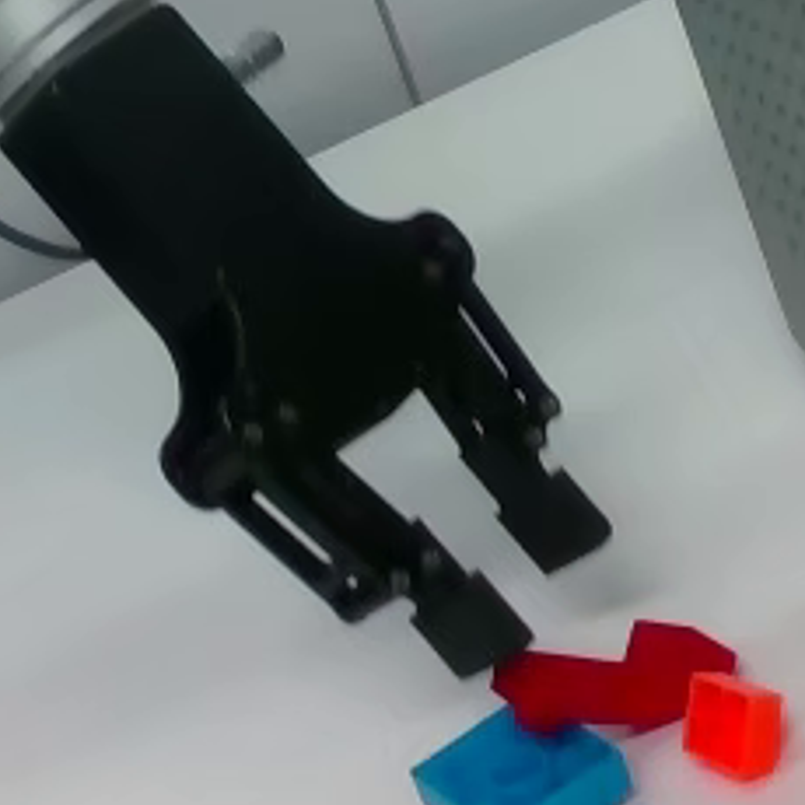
Query: Would shoving the small red block @ (733, 736) rightward bring it closer to the middle of the picture?
A: no B: yes
Result: A: no
Query: Sweeping your eyes left to right across the picture, which one do you see second, the small red block @ (733, 736) or the blue block @ (523, 792)?
A: the blue block B: the small red block
Result: B: the small red block
